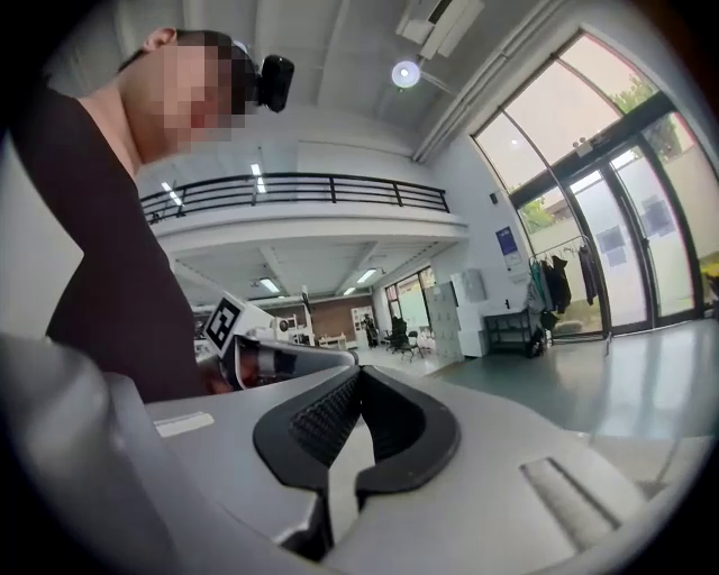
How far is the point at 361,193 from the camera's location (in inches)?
109.14

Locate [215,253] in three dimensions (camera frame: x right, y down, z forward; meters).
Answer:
(-2.012, -0.416, 1.873)

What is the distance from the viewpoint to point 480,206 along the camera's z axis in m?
2.706

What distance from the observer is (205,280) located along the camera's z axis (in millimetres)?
2957

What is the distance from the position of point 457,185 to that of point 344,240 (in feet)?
9.270

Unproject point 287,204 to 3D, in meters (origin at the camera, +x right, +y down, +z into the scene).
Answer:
(-1.019, -1.066, 2.064)

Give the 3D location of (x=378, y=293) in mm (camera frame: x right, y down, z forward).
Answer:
(553, 355, 5972)

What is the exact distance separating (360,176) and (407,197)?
3.317 feet

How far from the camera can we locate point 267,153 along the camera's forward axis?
9.394 feet

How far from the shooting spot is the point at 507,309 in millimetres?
2391

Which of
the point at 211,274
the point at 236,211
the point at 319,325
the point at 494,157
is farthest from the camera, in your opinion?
the point at 319,325

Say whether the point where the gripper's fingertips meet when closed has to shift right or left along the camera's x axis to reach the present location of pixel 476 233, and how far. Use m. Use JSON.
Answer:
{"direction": "right", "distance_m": 2.257}

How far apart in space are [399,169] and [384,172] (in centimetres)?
46.4

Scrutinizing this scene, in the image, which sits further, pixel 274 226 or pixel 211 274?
pixel 211 274

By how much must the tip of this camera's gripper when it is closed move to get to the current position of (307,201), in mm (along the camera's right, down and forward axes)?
(-877, -1371, 2390)

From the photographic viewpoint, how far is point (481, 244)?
284.6cm

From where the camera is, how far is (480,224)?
2788mm

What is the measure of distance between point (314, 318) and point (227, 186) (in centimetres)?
465.5

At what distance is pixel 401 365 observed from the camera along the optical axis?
12.548ft

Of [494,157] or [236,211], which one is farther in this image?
[494,157]

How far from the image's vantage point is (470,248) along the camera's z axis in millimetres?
3116

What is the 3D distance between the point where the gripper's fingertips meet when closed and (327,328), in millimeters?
6050

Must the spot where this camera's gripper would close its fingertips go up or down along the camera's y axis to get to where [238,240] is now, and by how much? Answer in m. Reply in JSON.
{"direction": "up", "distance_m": 0.591}

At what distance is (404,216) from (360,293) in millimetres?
3965

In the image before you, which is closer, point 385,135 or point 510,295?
point 510,295

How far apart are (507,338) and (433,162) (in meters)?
4.266

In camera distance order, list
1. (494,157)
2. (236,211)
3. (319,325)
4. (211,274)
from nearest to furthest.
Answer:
(236,211), (494,157), (211,274), (319,325)
